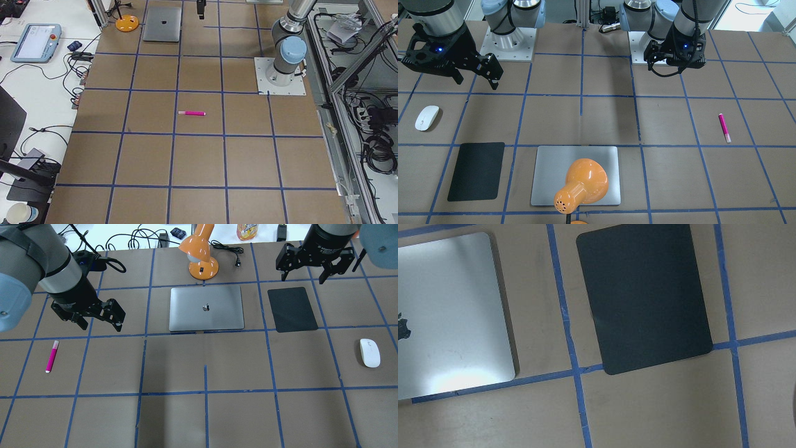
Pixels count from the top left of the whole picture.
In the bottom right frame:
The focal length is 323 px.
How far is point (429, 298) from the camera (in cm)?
46.7
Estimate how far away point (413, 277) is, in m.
0.464
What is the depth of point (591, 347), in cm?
47.9
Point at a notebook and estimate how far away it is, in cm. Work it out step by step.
Pixel: (423, 316)
Endpoints: (408, 246), (436, 393)
Apparent span = sqrt((436 - 408)**2 + (393 - 246)**2) = 150 px
Real span ~ 21.5 cm
Distance from the camera = focal length * real span / apparent span = 323 * 21.5 / 150 = 46.3 cm
